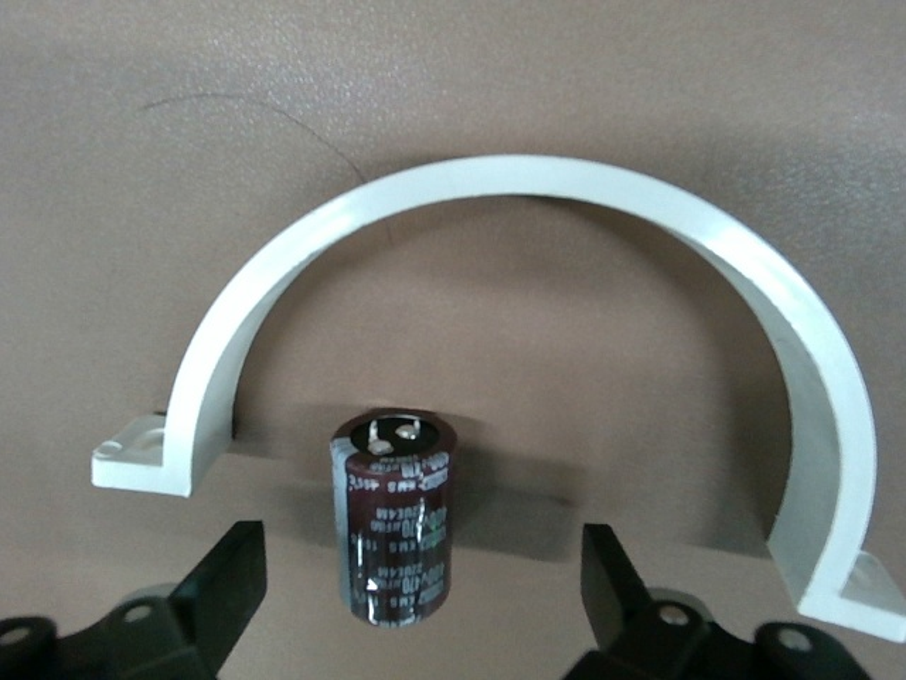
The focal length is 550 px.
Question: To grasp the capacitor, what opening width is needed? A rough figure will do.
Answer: 3 cm

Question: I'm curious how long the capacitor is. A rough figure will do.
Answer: 5 cm

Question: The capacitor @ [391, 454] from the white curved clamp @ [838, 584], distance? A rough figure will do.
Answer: 11 cm

